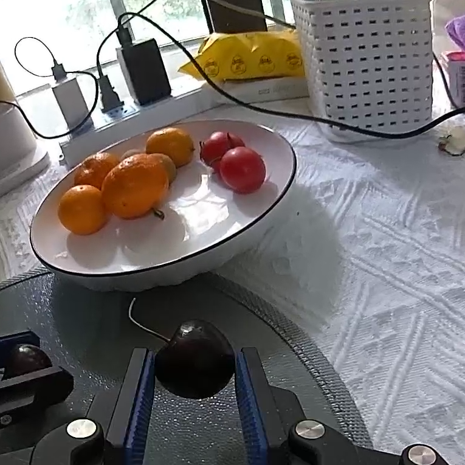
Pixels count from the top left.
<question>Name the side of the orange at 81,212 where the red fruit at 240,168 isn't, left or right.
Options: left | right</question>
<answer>left</answer>
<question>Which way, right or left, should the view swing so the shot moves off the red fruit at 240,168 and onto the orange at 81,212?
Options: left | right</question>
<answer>left</answer>
